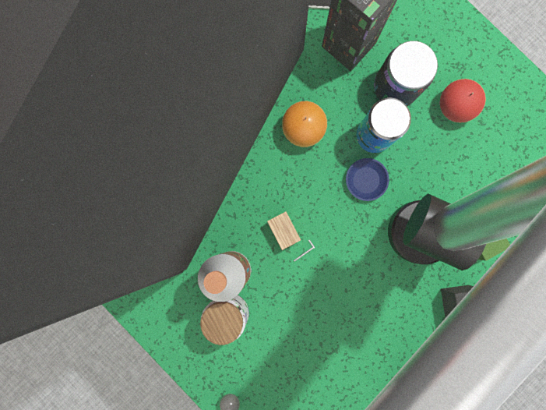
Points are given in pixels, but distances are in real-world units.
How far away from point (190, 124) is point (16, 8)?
22.8cm

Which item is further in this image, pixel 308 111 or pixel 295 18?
pixel 308 111

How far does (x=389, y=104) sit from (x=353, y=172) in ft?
0.495

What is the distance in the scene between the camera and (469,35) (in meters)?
0.829

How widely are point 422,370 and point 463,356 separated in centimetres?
3.1

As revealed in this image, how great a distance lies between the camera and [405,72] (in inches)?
28.25

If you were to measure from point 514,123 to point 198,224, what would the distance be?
1.938 ft

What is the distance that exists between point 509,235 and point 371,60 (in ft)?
1.480

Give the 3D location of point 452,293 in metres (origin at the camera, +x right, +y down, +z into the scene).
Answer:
(0.297, 0.146, 0.743)

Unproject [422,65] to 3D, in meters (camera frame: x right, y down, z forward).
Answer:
(0.236, -0.220, 0.718)

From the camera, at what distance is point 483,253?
29.74 inches

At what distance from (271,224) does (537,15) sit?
5.159 ft

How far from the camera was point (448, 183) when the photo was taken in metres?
0.813

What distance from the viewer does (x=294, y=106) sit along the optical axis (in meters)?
0.766

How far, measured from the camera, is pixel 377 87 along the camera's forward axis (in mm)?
798

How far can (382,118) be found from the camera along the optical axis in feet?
2.295

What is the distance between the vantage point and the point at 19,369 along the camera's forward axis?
5.527 ft

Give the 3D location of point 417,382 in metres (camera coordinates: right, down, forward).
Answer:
(0.105, 0.128, 0.325)

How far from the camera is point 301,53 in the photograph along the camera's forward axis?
83.3 centimetres
